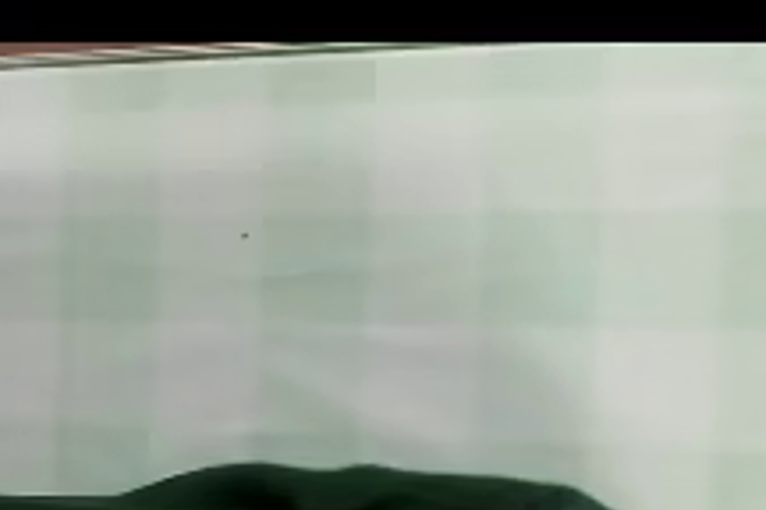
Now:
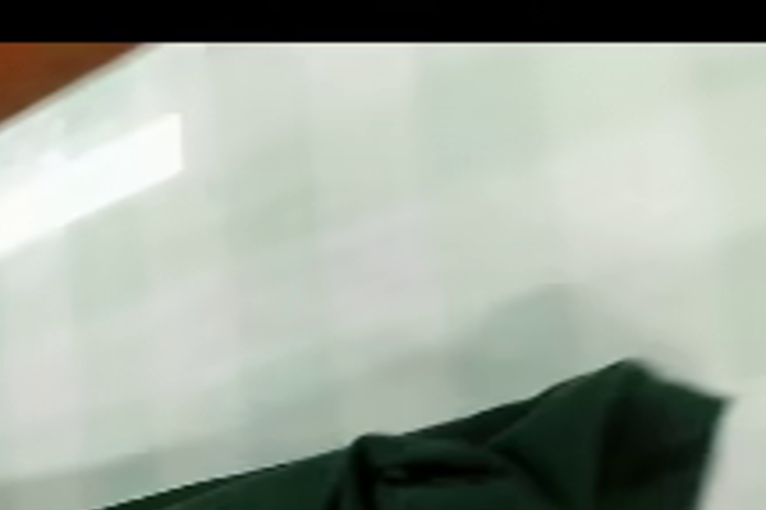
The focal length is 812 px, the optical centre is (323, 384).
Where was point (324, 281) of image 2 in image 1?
[338, 363]
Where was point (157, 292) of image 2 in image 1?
[147, 321]
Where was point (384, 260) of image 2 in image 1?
[405, 361]
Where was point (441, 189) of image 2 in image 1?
[475, 312]
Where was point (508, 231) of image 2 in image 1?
[531, 372]
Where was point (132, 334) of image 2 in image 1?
[110, 358]
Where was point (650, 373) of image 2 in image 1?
out of view
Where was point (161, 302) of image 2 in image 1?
[149, 333]
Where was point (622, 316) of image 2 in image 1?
[612, 474]
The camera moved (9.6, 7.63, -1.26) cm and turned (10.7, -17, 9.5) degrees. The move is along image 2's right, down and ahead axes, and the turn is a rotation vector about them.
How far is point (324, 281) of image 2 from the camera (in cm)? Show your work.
In image 1: (338, 363)
Lens distortion: small
Corrected for the turn = (338, 363) rotated by (-10.7, 17, -9.5) degrees = (598, 496)
Shift in x = 598 - 324 = 274 px
Pixels from centre = 598 - 323 = 275 px
Depth = (focal length × move right - pixels from centre × move ahead) / shift = (812 × 9.6 - 275 × (-1.26)) / 274 = (7795.2 - (-346.5)) / 274 = 8141.7 / 274 = 29.7 cm
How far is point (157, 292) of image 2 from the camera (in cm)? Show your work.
In image 1: (147, 321)
Lens distortion: small
Corrected for the turn = (147, 321) rotated by (-10.7, 17, -9.5) degrees = (395, 483)
Shift in x = 395 - 157 = 238 px
Pixels from centre = 395 - 323 = 72 px
Depth = (focal length × move right - pixels from centre × move ahead) / shift = (812 × 9.6 - 72 × (-1.26)) / 238 = (7795.2 - (-90.72)) / 238 = 7885.92 / 238 = 33.1 cm
